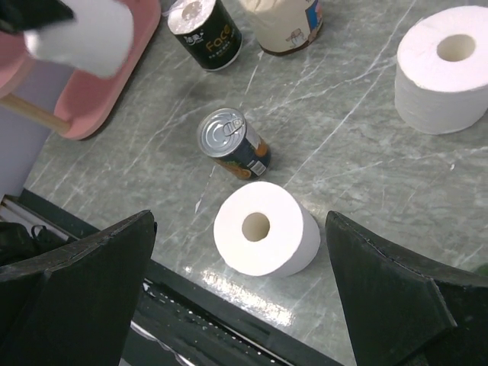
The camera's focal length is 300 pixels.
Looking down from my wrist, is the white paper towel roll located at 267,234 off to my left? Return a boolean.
False
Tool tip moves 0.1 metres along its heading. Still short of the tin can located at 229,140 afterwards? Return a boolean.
True
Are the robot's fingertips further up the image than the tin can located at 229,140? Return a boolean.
False
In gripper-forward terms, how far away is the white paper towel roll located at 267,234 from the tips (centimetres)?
10.4 centimetres
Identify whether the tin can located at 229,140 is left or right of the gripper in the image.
Left
